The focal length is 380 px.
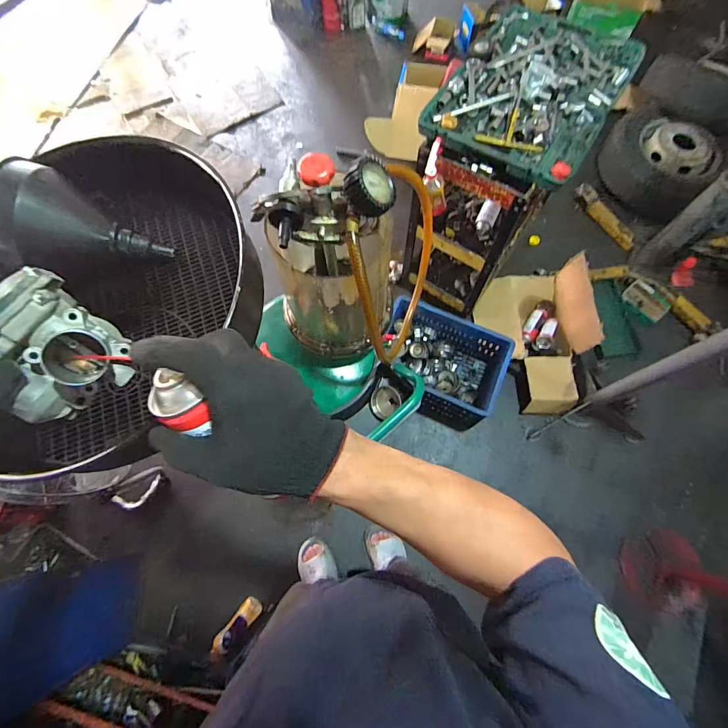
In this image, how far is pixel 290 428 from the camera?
28.4 centimetres

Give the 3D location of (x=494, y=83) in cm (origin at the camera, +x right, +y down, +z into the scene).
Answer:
(41.1, -88.5, 120.0)

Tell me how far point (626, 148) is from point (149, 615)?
316.1cm

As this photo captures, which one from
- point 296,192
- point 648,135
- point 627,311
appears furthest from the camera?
point 648,135

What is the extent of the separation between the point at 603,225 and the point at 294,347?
1944 millimetres

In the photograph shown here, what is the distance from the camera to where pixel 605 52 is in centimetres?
126.6

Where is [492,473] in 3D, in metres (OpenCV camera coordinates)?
(0.553, 0.473, 1.641)

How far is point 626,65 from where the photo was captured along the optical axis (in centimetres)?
121.9

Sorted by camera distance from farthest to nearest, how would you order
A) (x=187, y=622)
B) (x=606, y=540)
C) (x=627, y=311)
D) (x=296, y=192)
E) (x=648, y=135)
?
(x=648, y=135), (x=627, y=311), (x=606, y=540), (x=187, y=622), (x=296, y=192)

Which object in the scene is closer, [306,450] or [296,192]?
[306,450]

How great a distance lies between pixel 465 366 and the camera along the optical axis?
67.98 inches

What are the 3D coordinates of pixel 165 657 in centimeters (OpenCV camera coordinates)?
(-68.6, 101.3, 131.2)

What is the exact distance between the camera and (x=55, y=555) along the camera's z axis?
1.519 m

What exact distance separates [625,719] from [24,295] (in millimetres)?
506

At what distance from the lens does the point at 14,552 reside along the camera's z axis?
1453 mm

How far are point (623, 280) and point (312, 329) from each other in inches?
71.33

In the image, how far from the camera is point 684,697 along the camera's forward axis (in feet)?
4.720

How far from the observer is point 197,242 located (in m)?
0.530

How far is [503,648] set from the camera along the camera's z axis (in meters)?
0.288

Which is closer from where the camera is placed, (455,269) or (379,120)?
(455,269)

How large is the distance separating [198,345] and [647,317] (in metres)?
2.193

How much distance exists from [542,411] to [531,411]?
0.147 ft
